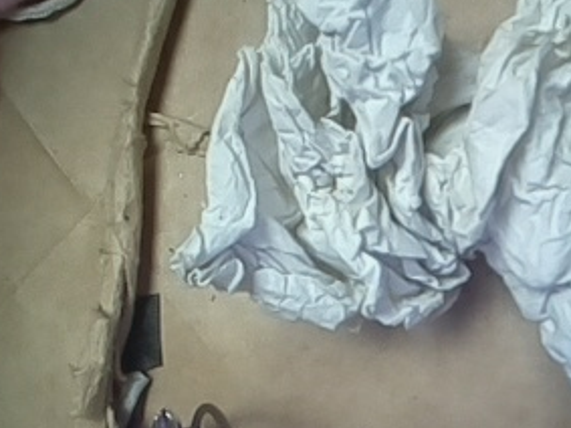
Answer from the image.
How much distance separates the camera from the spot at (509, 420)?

4.0 in

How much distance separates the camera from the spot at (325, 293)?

3.6 in

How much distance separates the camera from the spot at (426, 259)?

3.5 in

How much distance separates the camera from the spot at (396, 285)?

3.5 in

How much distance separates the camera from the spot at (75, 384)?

5.0 in

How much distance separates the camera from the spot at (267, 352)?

4.6 in

